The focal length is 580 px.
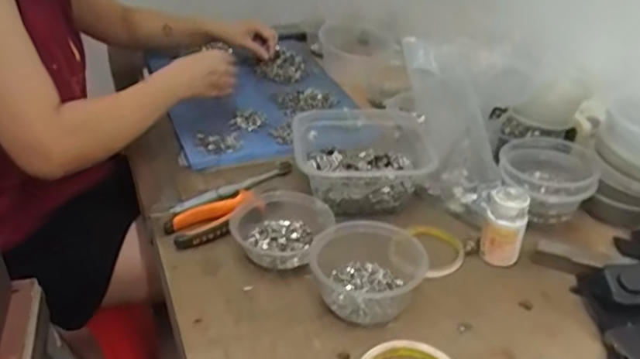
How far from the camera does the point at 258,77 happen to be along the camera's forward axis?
1.086m

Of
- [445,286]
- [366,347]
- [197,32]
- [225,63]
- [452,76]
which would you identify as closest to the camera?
[366,347]

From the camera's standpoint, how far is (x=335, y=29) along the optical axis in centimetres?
113.3

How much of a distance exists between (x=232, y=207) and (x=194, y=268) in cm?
9.3

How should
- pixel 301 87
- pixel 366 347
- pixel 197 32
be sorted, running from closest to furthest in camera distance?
pixel 366 347, pixel 301 87, pixel 197 32

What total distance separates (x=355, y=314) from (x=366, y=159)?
25.4 centimetres

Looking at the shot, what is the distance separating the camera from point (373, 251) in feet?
2.172

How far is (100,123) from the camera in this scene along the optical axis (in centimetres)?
81.1

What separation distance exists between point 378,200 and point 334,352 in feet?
0.719

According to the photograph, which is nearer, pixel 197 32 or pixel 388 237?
pixel 388 237

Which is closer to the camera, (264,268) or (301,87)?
(264,268)

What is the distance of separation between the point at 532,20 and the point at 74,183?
0.819 meters

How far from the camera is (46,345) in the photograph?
68.3 centimetres

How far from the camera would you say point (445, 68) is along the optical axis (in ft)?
2.286

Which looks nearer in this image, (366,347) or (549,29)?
(366,347)

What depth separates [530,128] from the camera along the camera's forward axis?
0.794m

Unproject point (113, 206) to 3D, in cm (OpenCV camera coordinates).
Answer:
(-29.7, 3.8, 84.0)

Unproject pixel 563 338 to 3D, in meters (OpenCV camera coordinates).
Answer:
(0.241, 0.158, 0.578)

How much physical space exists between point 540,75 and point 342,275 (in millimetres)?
365

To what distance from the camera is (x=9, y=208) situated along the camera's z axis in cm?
86.1

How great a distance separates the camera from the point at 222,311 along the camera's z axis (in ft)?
1.929

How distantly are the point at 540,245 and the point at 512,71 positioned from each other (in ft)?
0.705

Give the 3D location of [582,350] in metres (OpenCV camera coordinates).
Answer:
(0.255, 0.166, 0.567)
